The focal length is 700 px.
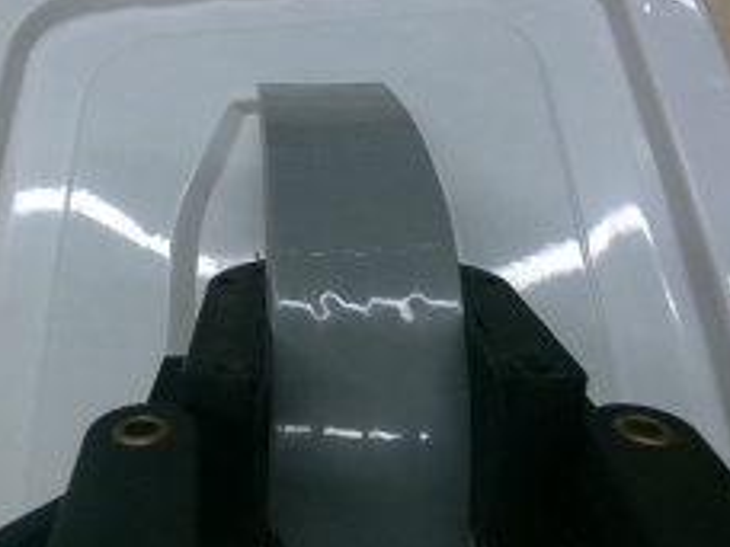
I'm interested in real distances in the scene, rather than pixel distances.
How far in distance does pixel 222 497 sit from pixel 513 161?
106mm

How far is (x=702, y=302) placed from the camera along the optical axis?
14.8cm

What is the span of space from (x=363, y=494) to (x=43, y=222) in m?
0.107

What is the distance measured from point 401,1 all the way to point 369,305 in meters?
0.120

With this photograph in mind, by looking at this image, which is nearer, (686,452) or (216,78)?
(686,452)

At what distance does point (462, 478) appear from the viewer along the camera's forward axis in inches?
3.04

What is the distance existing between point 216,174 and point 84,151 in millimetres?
34

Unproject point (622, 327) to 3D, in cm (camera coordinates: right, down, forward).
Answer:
(5.1, 1.1, 14.4)

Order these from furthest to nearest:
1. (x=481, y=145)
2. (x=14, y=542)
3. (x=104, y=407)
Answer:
(x=481, y=145) > (x=104, y=407) > (x=14, y=542)

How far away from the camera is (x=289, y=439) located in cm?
7.3

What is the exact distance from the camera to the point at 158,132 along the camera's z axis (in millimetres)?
155

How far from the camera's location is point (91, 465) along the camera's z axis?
6.0cm

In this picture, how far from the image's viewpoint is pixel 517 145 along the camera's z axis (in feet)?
0.509

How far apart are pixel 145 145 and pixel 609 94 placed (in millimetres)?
108

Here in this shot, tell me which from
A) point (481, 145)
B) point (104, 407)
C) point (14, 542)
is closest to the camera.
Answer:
point (14, 542)

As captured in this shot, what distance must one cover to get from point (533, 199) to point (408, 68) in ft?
0.150

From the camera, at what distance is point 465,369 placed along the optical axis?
0.080 m

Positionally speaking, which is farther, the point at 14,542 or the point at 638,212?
the point at 638,212

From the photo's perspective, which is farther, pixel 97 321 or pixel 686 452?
pixel 97 321

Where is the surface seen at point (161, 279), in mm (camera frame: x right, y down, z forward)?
(-41, 1, 136)

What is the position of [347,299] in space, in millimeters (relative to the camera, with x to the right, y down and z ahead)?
(-2, 3, 79)

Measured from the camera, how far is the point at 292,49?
168 millimetres

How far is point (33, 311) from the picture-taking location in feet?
0.459
